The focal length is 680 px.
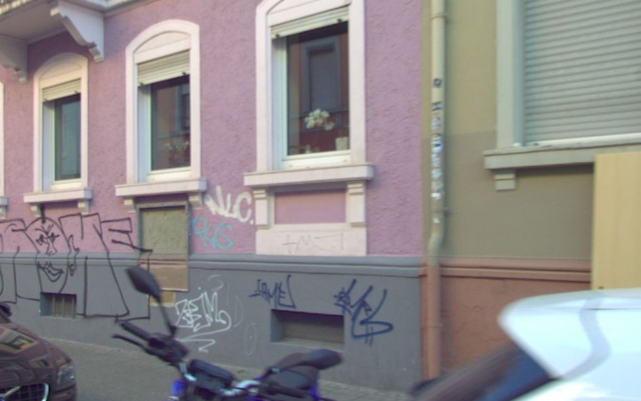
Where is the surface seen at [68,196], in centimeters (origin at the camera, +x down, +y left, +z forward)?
(-5, 341, 875)

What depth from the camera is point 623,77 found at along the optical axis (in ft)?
17.9

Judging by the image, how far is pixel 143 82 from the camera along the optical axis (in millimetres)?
8231

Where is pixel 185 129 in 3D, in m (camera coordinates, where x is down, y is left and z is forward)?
(-0.93, 1.82, 8.89)

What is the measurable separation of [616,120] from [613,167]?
19.3 inches

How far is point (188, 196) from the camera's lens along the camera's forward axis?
7.61m

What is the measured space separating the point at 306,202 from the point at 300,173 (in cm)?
32

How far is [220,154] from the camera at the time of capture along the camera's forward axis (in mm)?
7397

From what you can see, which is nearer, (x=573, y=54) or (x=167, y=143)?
(x=573, y=54)

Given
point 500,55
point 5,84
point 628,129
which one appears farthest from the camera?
point 5,84

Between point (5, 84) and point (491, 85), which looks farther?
point (5, 84)

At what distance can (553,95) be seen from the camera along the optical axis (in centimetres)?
570

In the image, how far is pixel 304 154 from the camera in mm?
6999

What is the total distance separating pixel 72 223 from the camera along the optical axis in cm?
885

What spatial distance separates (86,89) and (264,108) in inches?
122

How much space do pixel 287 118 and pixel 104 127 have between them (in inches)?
110

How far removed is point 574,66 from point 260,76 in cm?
296

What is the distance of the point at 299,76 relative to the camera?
756cm

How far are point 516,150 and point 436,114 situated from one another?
2.44 feet

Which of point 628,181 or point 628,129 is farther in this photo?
point 628,129

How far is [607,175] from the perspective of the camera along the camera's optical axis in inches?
202

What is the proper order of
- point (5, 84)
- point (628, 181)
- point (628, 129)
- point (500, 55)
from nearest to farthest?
1. point (628, 181)
2. point (628, 129)
3. point (500, 55)
4. point (5, 84)

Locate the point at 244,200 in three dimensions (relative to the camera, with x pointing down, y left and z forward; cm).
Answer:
(0, 82, 718)
